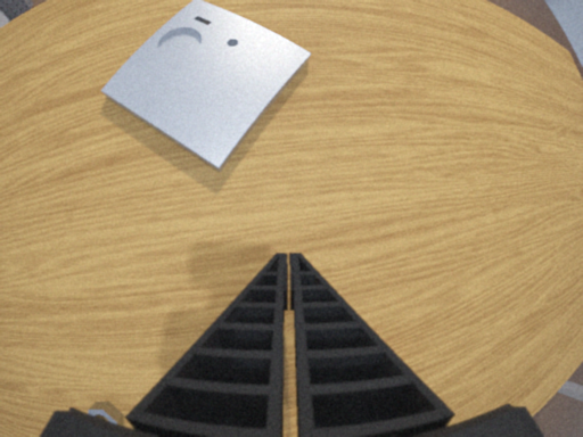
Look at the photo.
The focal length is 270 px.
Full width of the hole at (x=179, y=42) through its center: 3.6 cm
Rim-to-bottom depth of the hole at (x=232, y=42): 0.8 cm
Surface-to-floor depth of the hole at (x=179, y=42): 0.4 cm
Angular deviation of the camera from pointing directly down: 10°
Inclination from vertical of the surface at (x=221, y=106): 90°
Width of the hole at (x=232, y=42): 0.9 cm
